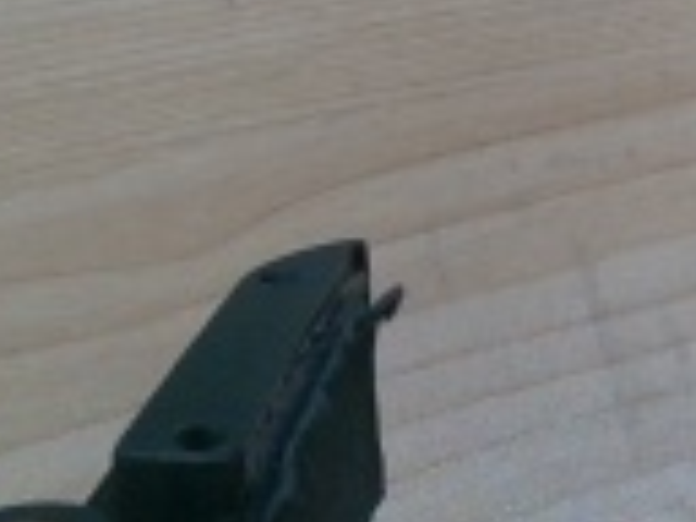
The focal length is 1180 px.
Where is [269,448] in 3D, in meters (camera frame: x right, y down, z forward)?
(-0.005, 0.012, 0.076)

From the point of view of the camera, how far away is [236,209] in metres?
0.171

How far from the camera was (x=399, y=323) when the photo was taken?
158 mm

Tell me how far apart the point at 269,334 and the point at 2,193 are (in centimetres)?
10.3

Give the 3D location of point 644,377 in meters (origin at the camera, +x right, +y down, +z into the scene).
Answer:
(0.038, 0.015, 0.148)

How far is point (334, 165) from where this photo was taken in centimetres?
17.3

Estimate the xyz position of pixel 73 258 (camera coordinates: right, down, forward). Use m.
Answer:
(-0.037, 0.000, 0.172)

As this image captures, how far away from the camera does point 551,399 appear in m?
0.149

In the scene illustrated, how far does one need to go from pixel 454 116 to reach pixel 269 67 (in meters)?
0.030

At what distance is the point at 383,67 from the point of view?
0.180 m

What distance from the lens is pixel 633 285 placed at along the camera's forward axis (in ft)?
0.510

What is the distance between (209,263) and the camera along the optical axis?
6.60 inches

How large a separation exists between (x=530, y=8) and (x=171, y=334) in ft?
0.241

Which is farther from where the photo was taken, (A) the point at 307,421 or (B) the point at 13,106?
(B) the point at 13,106

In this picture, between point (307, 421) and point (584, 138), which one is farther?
point (584, 138)

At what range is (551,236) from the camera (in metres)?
0.161

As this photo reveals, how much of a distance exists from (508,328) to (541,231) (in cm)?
1.6

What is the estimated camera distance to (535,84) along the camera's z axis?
174mm

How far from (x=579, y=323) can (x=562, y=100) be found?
1.45 inches

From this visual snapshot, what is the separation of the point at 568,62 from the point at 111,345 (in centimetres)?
7.7
